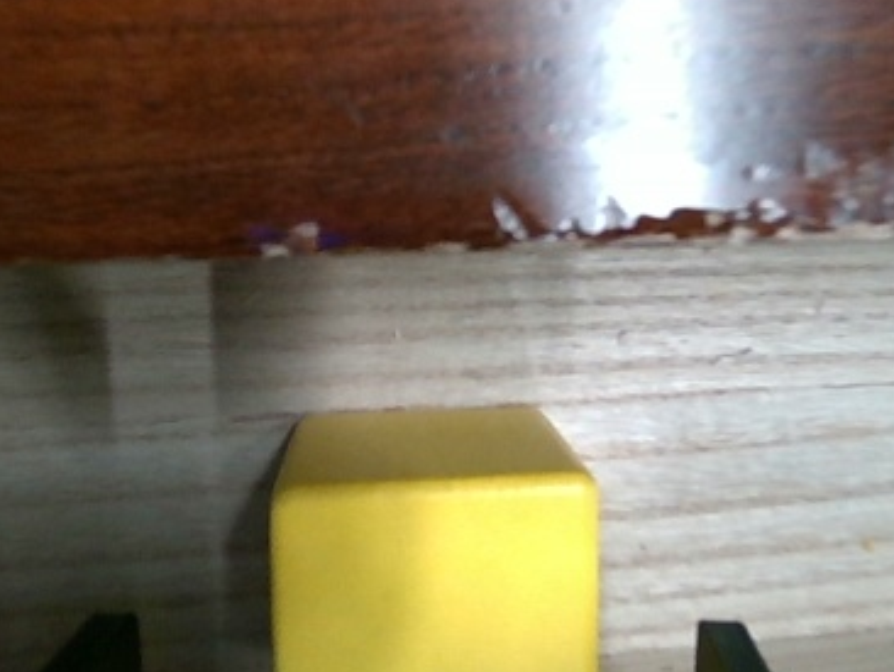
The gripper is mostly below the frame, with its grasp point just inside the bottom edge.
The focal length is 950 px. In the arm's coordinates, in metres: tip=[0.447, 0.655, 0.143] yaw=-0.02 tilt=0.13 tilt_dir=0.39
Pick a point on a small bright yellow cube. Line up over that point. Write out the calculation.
Small bright yellow cube: pixel (433, 595)
Where the gripper would land: (427, 643)
Offset right in the image ≈ 0.000 m
Offset up in the image ≈ 0.013 m
Image right, in the arm's axes = (cos(yaw), sin(yaw)) = (cos(-0.02), sin(-0.02)) = (1.000, -0.020)
Image up, in the arm's axes = (-sin(yaw), cos(yaw)) = (0.020, 1.000)
Move = offset right × image right + offset up × image up = 0.000 × (1.000, -0.020) + 0.013 × (0.020, 1.000) = (0.000, 0.013) m
New position = tip + move = (0.447, 0.655) + (0.000, 0.013) = (0.447, 0.668) m
Length of the move = √(0.000² + 0.013²) = 0.013 m
Lined up before the move (within 0.02 m)? 0.013 < 0.02, so yes
